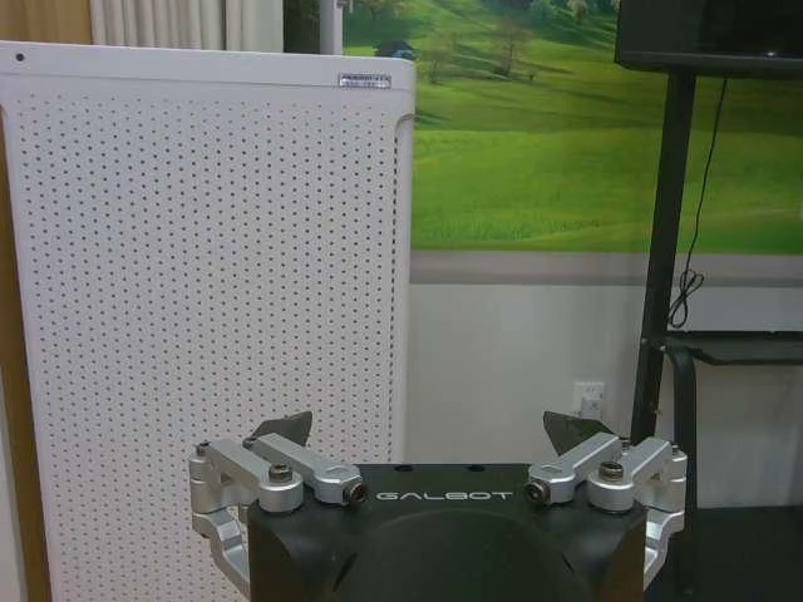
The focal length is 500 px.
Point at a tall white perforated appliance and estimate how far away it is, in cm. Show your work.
Pixel: (207, 251)
Opposite edges: (24, 321), (407, 321)
Apparent size = 407 − 24 = 383 px
Real size ≈ 54.1 cm
Distance from the camera = focal length × real size ÷ apparent size = 500 × 54.1 ÷ 383 = 70.6 cm
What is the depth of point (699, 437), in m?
1.344
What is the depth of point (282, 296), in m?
0.703
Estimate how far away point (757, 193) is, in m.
1.232
